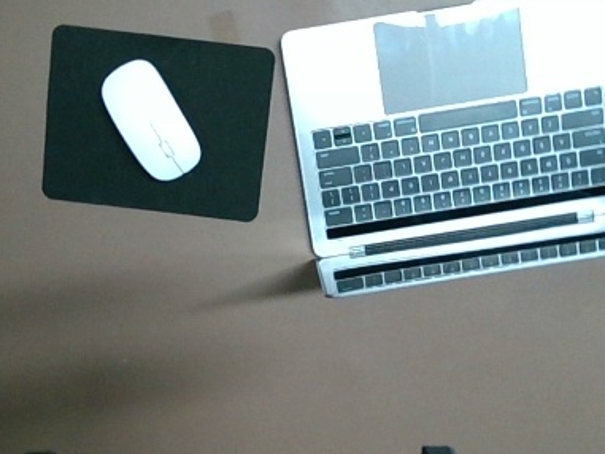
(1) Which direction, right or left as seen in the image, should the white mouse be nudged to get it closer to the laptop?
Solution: right
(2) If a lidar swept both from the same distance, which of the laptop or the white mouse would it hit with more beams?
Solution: the laptop
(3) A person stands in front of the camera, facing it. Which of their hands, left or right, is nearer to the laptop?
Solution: left
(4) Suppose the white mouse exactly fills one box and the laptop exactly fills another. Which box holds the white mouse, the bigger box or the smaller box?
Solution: the smaller box
